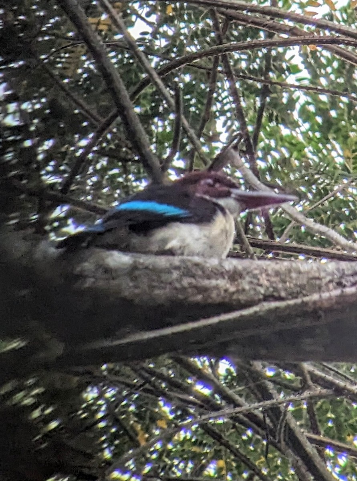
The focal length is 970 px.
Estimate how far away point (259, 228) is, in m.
0.979
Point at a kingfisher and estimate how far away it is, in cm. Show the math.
Position in the image: (176, 217)
Edge pixels: (57, 245), (296, 197)
Apparent size = √((296 − 57)² + (245 − 197)²) = 244 px
Physical size ≈ 19.5 cm
Distance = focal length × physical size ÷ apparent size = 970 × 19.5 ÷ 244 = 77.5 cm
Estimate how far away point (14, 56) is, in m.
0.615
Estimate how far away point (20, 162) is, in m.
0.555
